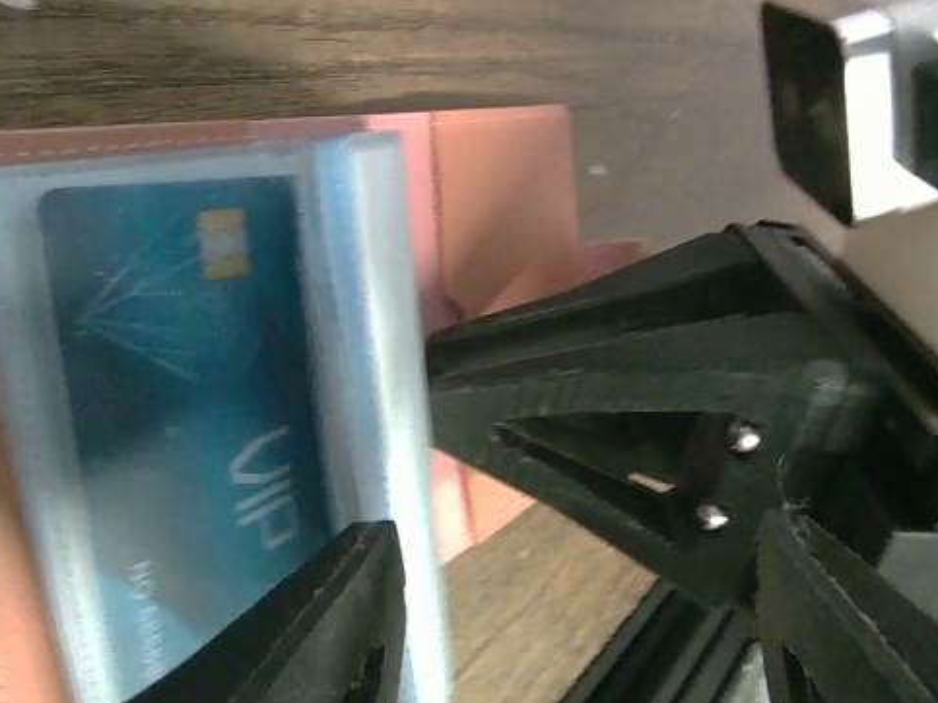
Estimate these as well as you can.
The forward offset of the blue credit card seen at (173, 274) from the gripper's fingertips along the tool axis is 1.4 cm.
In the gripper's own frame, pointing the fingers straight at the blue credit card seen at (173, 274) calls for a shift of 5.0 cm to the left and 3.3 cm up.
